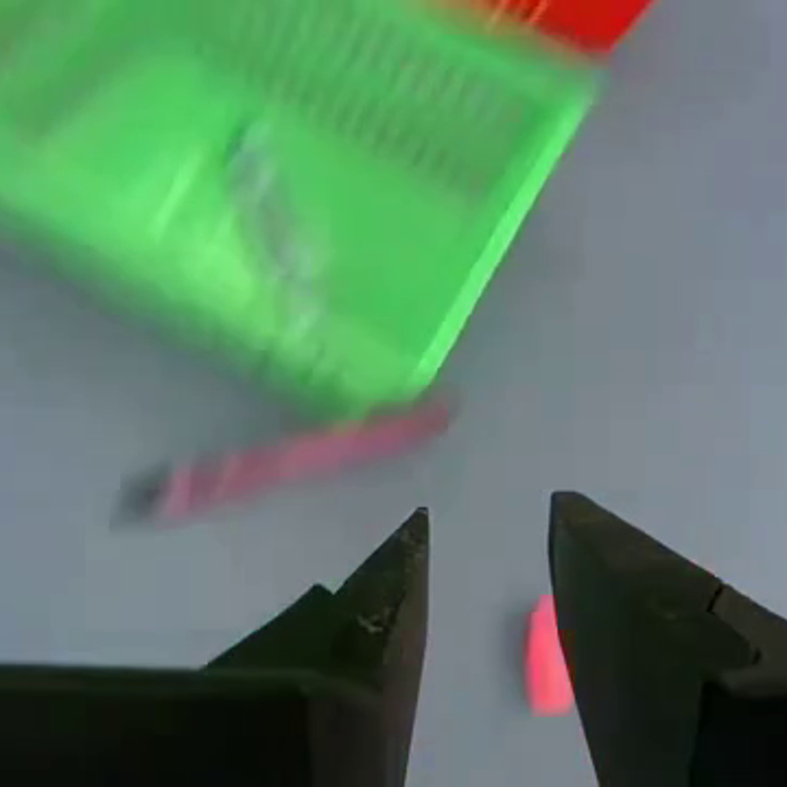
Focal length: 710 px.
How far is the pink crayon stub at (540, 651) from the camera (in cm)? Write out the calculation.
True span ~ 2.6 cm
Opposite edges: (532, 610), (553, 715)
Span in pixels = sqrt((553 - 532)**2 + (715 - 610)**2) = 107 px
Distance = focal length * true span / span in pixels = 710 * 2.6 / 107 = 17.3 cm
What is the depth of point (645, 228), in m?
0.26
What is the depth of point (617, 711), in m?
0.08
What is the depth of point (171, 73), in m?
0.24
